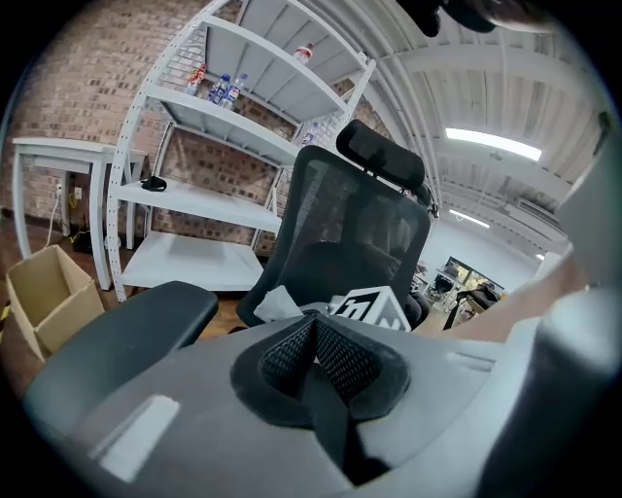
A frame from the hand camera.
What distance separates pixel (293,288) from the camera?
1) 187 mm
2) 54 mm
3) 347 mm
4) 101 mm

3)

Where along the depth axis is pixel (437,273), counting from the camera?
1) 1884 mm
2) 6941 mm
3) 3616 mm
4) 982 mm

3)

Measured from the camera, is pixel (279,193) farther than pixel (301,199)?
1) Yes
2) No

1)

